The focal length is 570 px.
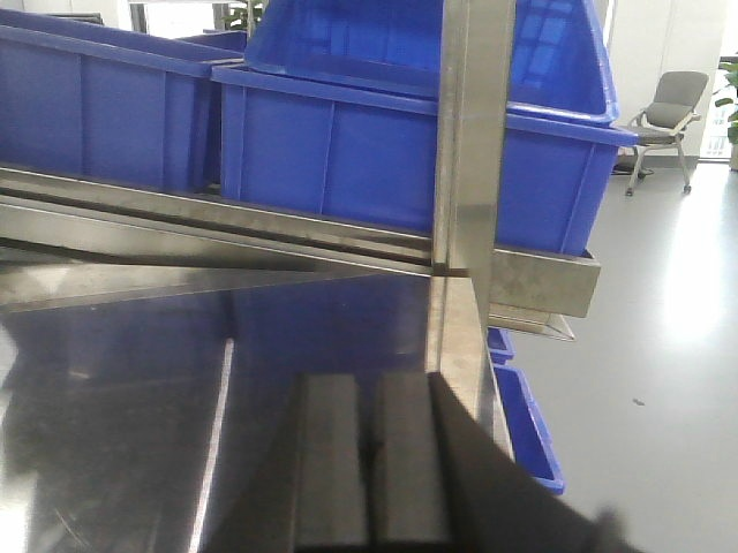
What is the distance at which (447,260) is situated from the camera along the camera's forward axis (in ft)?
2.00

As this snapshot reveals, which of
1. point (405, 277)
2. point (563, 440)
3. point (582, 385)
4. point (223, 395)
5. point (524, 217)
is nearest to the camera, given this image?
point (223, 395)

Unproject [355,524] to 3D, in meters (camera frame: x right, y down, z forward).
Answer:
(-0.002, 0.037, 0.079)

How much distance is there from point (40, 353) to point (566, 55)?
0.76 metres

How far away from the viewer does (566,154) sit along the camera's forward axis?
63.5cm

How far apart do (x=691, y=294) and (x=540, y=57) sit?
200.4cm

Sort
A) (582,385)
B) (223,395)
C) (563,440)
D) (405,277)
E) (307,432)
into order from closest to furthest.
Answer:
1. (307,432)
2. (223,395)
3. (405,277)
4. (563,440)
5. (582,385)

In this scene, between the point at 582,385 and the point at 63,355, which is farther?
the point at 582,385

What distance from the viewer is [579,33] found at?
2.582 ft

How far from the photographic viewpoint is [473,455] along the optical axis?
0.290 feet

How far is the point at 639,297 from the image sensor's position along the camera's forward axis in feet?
8.08

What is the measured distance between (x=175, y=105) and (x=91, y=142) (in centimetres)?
11.6

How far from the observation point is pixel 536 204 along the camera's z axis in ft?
2.15

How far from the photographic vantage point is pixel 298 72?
0.64 meters

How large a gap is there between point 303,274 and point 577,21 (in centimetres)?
54.6

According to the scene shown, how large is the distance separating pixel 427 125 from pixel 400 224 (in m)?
0.12

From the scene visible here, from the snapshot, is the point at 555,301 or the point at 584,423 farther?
the point at 584,423

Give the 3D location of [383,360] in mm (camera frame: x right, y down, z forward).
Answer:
(11, 79, 439)

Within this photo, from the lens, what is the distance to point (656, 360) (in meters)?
1.99

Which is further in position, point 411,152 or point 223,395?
point 411,152

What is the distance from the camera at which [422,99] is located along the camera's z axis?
62.6 centimetres

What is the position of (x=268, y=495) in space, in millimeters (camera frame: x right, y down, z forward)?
(-14, 33, 80)

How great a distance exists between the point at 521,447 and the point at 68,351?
0.87m
